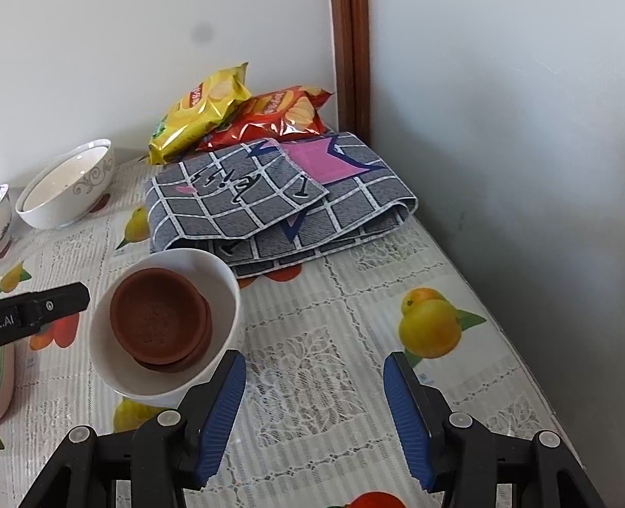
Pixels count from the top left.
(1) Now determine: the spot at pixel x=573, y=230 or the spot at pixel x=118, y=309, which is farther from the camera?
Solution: the spot at pixel x=573, y=230
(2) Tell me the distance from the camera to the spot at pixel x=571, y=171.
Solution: 22.5 centimetres
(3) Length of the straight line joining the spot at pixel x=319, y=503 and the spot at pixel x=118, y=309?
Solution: 19.2 centimetres
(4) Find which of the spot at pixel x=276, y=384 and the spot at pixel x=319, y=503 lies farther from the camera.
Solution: the spot at pixel x=276, y=384
